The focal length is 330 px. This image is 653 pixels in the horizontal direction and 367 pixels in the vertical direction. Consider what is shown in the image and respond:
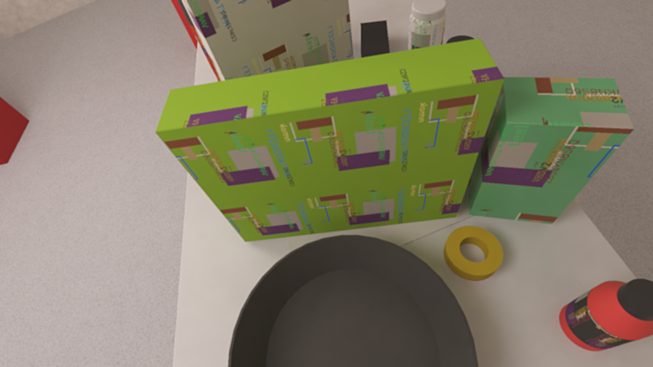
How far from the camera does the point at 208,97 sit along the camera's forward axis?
0.29 m

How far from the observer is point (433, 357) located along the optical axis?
0.34 metres

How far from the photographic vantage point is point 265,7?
14.26 inches

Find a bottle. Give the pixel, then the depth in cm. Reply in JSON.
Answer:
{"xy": [610, 314], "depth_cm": 27.4}

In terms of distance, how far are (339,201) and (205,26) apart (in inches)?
9.34

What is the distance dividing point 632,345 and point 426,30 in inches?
19.39

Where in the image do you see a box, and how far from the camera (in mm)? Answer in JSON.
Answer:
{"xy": [337, 140], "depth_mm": 296}

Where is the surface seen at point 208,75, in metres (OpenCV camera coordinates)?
(-0.258, -0.235, 0.709)

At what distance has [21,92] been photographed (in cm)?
210.4

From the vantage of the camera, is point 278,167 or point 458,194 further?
point 458,194

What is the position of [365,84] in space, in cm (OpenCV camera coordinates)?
(3.2, -8.2, 27.0)

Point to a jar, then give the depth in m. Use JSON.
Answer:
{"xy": [427, 23], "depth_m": 0.539}

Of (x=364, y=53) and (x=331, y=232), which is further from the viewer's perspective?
(x=364, y=53)

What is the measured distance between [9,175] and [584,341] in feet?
7.52

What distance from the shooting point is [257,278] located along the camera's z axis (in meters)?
0.42

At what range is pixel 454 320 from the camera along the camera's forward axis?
1.071 feet

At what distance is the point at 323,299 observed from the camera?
0.39m

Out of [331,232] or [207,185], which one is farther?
[331,232]

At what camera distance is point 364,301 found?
0.38 m

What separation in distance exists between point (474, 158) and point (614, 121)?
11.1 cm
